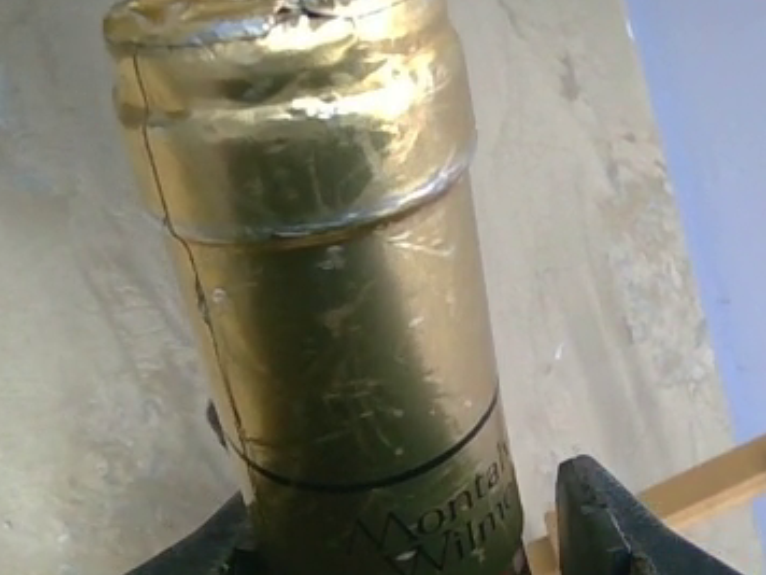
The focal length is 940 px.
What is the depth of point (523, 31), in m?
0.437
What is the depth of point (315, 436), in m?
0.096
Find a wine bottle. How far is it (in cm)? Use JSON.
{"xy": [295, 115], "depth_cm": 7.8}
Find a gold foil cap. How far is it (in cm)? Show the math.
Position in the image: (282, 46)
Opposite edges: (126, 128), (461, 61)
Span in pixels = sqrt((461 - 126)**2 + (128 - 61)**2) = 342 px
Actual span ~ 3.0 cm
Distance = focal length * actual span / span in pixels = 940 * 3.0 / 342 = 8.2 cm
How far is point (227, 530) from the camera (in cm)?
10.9
